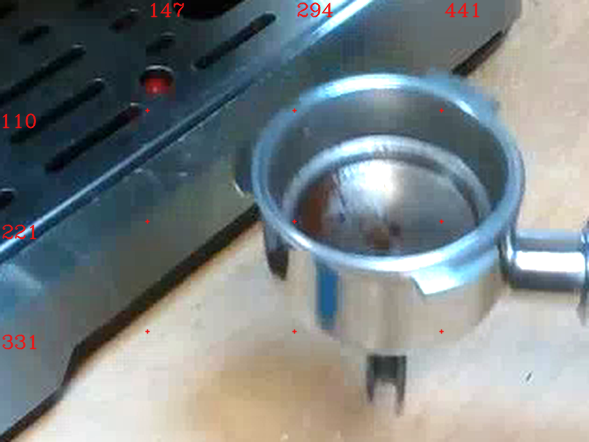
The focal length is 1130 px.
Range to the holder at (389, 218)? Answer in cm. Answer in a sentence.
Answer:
The camera sees the holder at (389, 218) at a depth of 28.6cm.
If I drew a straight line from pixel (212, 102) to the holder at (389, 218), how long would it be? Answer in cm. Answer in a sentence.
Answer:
Taking depth into account, pixel (212, 102) and the holder at (389, 218) are 10.1cm apart.
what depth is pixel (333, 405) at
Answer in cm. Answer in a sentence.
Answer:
Pixel (333, 405) appears at a camera distance of 35.9cm.
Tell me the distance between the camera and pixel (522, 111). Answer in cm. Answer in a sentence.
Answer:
The depth of pixel (522, 111) is 44.9cm.
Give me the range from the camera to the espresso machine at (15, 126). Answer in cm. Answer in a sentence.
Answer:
Relative to the camera, the espresso machine at (15, 126) sits at a depth of 35.5cm.
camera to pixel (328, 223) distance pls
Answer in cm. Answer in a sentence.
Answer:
The photo places pixel (328, 223) at a depth of 28.4cm.
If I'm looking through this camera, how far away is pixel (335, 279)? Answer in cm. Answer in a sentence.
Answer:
Measured from the camera, pixel (335, 279) is 25.1cm away.
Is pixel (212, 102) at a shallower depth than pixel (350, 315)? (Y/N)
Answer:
N
